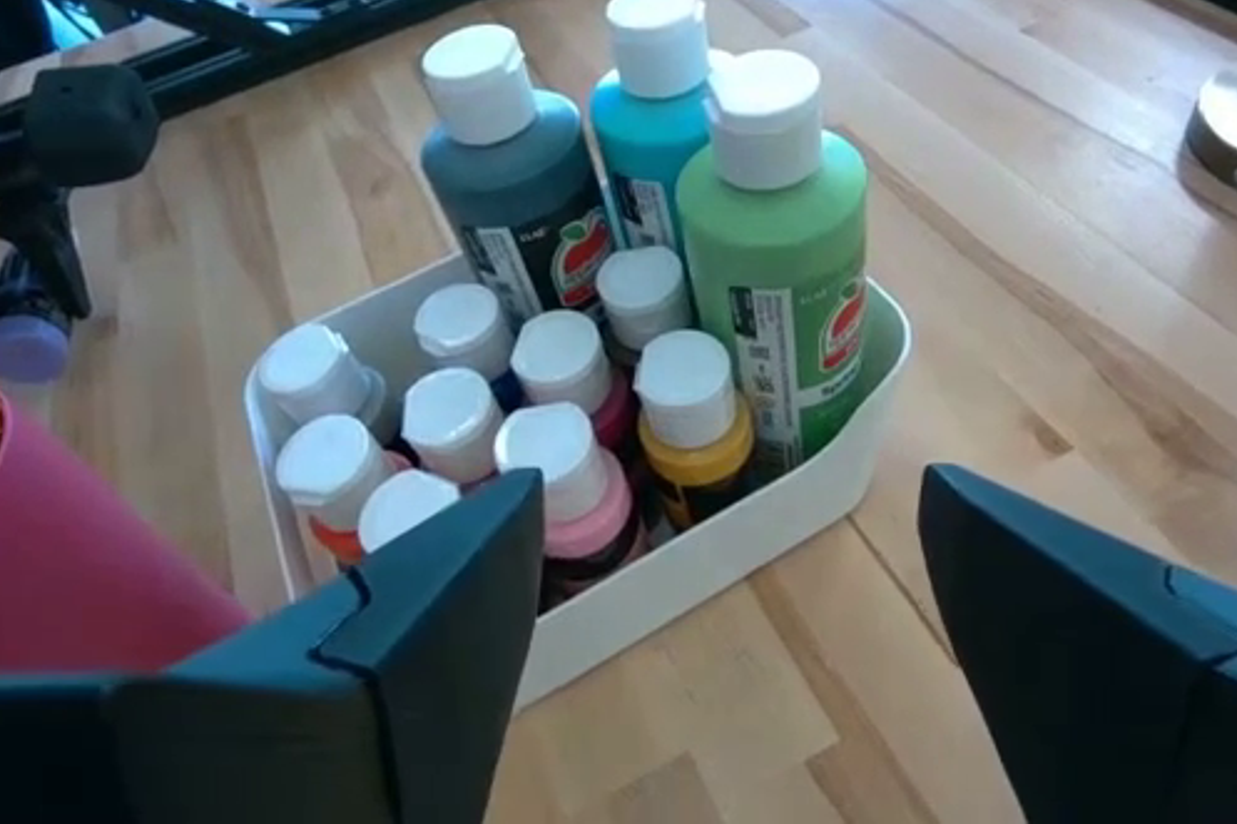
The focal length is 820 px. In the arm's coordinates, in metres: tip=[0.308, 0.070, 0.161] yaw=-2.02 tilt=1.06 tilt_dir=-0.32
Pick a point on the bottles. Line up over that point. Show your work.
Bottles: pixel (628, 302)
Going straight down, the gripper lands at: (838, 798)
Error right in the picture: about -0.042 m
Error up in the picture: about 0.114 m
Picture right, in the arm's axes = (cos(yaw), sin(yaw)) = (cos(-2.02), sin(-2.02)) = (-0.434, -0.901)
Picture up, in the arm's axes = (-sin(yaw), cos(yaw)) = (0.901, -0.434)
Move = error right * picture right + error up * picture up = -0.042 * (-0.434, -0.901) + 0.114 * (0.901, -0.434) = (0.121, -0.012) m
Goal = tip + move = (0.308, 0.070) + (0.121, -0.012) = (0.429, 0.058) m
Length of the move = sqrt(0.121^2 + (-0.012)^2) = 0.122 m
Lined up to begin with (within 0.02 m)? 0.122 >= 0.02, so no
